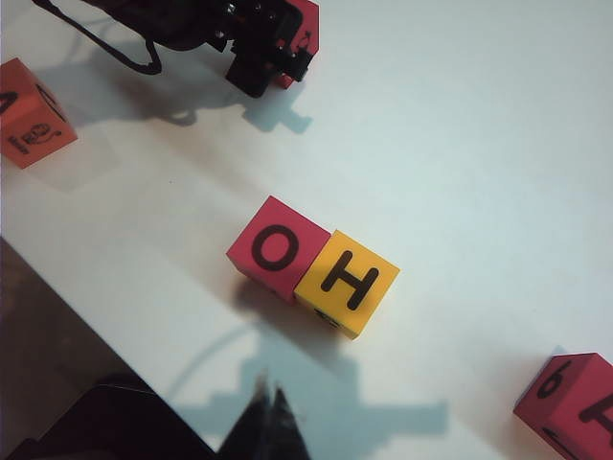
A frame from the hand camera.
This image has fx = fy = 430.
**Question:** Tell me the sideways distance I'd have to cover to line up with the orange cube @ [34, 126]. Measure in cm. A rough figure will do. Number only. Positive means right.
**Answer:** -21

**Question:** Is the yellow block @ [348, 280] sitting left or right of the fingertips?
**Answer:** right

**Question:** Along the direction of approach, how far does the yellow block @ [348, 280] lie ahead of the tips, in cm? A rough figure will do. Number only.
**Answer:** 16

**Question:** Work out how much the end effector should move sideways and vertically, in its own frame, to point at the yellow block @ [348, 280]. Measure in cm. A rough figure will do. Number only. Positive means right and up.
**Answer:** [3, -9]

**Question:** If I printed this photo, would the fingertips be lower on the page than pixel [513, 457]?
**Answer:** no

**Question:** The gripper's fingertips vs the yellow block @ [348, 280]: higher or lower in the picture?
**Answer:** lower

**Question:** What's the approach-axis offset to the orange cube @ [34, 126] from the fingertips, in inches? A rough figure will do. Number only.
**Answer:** 10

